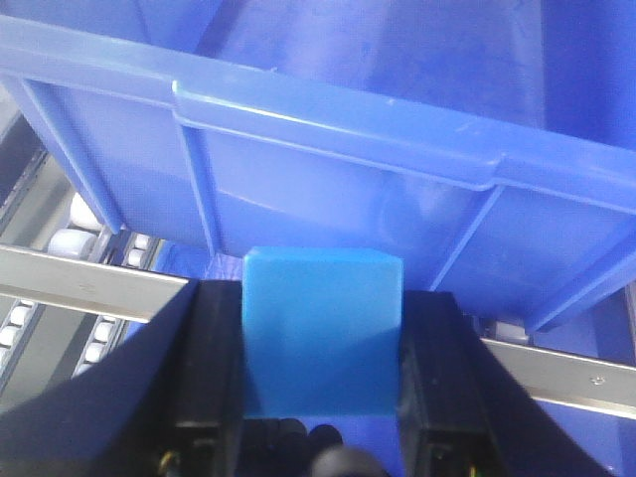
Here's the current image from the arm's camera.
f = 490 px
Question: Which object has the greater depth, the large blue bin located at <328, 149> or the blue block located at <323, 333>?
Answer: The large blue bin.

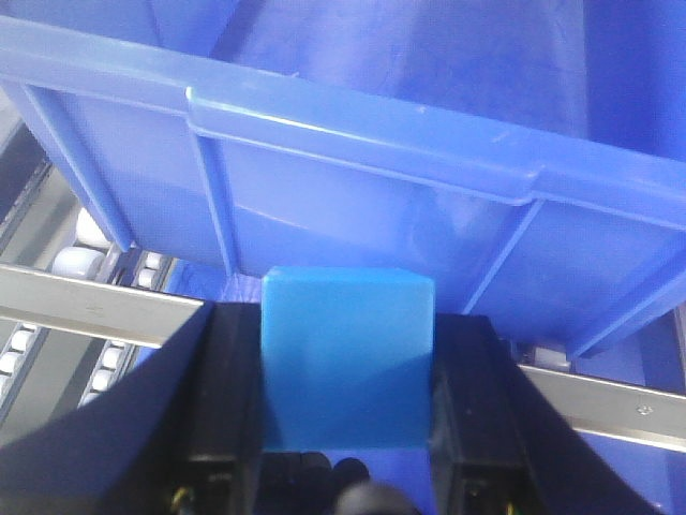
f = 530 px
Question: Which object has the greater depth, the surface at <83, 216> or the surface at <189, 421>?
Answer: The surface at <83, 216>.

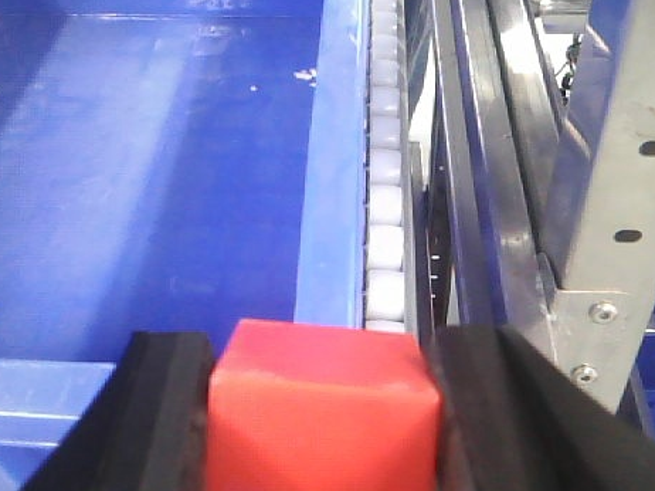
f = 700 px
Question: Which object has the greater depth, the blue bin located at <138, 168> or the red block located at <323, 439>?
Answer: The blue bin.

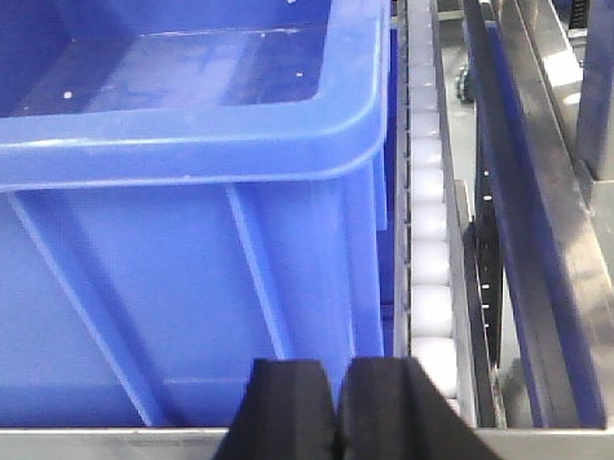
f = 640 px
Question: Which object has the greater depth, the surface at <61, 231> or the surface at <445, 199>?
Answer: The surface at <445, 199>.

